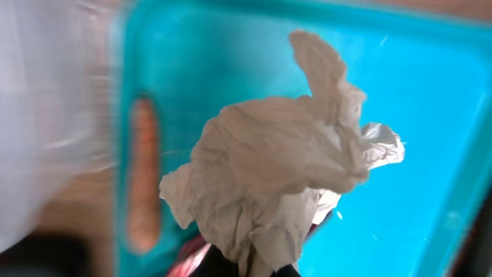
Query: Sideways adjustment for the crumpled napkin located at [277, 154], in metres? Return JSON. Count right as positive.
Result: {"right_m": 0.010}
